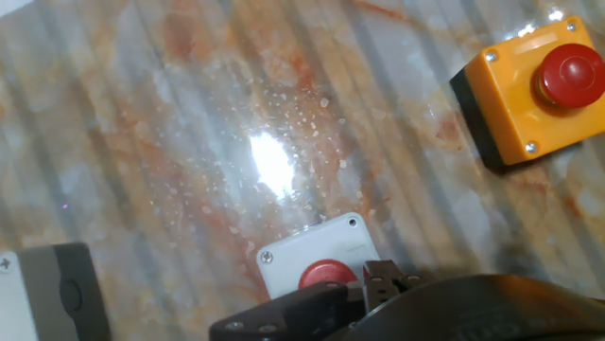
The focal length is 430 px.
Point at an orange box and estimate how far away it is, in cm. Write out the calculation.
Location: (526, 121)
Opposite edges: (520, 37), (561, 147)
Size in pixels = √((561 - 520)² + (147 - 37)²) = 117 px
Real size ≈ 7.6 cm
Depth = focal length × real size / size in pixels = 430 × 7.6 / 117 = 27.9 cm
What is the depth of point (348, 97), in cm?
34.4
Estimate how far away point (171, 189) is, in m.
0.337
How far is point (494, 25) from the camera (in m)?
0.349
